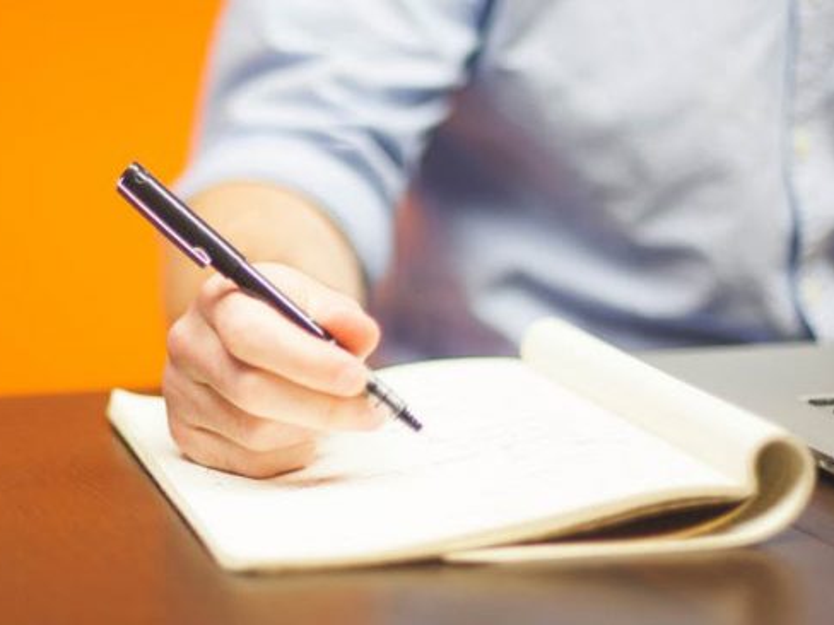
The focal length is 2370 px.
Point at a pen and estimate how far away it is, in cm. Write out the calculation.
Position in the image: (231, 265)
Edges: (122, 175), (422, 426)
Apparent size = √((422 - 122)² + (426 - 175)²) = 391 px
True size ≈ 14.0 cm
Depth = focal length × true size / apparent size = 2370 × 14.0 / 391 = 84.9 cm
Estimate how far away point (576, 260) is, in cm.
133.5
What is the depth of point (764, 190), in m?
1.316
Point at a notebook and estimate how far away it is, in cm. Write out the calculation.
Position in the image: (501, 468)
Edges: (166, 489), (807, 453)
Apparent size = √((807 - 166)² + (489 - 453)²) = 642 px
True size ≈ 21.8 cm
Depth = focal length × true size / apparent size = 2370 × 21.8 / 642 = 80.5 cm
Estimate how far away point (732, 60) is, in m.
1.309
